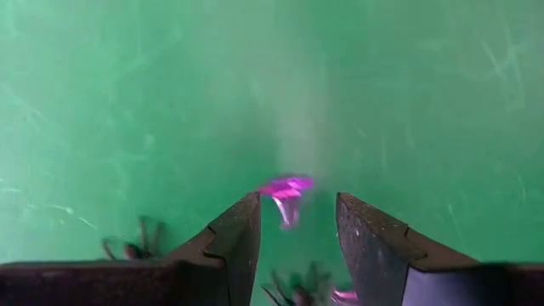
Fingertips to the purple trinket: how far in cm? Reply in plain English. The purple trinket is located 1.2 cm from the end effector's fingertips.
